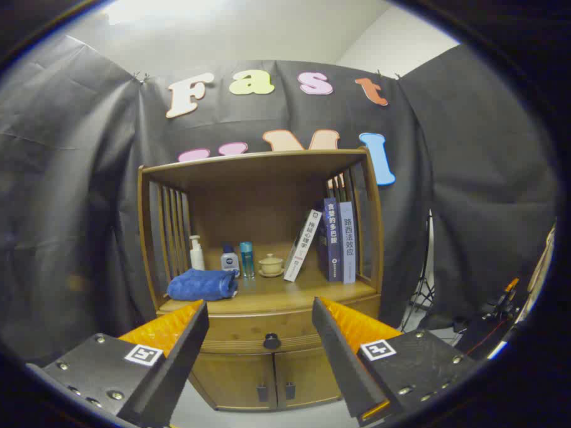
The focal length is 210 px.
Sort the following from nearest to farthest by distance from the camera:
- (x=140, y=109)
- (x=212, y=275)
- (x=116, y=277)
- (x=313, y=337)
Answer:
(x=313, y=337) → (x=212, y=275) → (x=116, y=277) → (x=140, y=109)

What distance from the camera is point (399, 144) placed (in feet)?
3.074

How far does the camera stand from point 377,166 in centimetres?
90.7

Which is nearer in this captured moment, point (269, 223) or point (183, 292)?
point (183, 292)

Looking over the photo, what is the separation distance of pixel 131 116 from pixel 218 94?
467 millimetres

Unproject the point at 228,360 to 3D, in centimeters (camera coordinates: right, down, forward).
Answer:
(-12.1, 40.1, 35.6)

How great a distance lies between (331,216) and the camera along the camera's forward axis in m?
0.566

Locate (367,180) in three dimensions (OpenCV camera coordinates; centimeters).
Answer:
(20.6, -9.7, 48.2)

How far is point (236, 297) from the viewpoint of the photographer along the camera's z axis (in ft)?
1.585

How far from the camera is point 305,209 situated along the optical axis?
785 millimetres

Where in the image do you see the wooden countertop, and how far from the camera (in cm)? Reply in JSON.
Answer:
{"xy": [287, 294], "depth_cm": 49.7}

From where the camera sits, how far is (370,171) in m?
0.464

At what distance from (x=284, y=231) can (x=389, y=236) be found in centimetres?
52.6

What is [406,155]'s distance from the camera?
0.934 metres

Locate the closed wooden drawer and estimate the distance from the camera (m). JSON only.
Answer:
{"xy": [265, 332], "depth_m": 0.386}

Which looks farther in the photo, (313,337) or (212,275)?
(212,275)

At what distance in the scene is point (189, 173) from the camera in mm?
469

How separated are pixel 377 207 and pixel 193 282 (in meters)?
0.497

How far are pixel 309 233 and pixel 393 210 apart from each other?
0.552m
